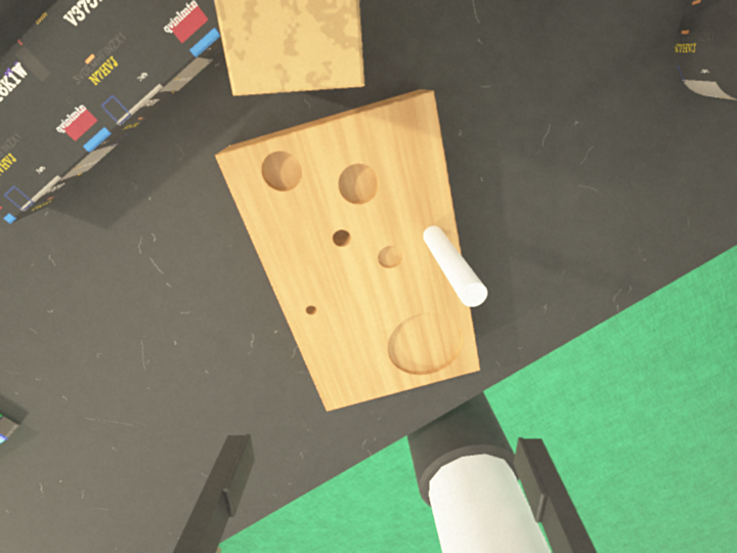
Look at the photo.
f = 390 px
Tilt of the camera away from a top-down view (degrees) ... 27
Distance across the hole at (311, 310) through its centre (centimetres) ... 0.7
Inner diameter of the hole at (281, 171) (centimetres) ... 2.0
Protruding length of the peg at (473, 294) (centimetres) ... 6.8
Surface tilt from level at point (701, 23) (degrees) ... 86
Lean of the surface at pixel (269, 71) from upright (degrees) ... 90
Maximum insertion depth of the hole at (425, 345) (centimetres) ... 0.4
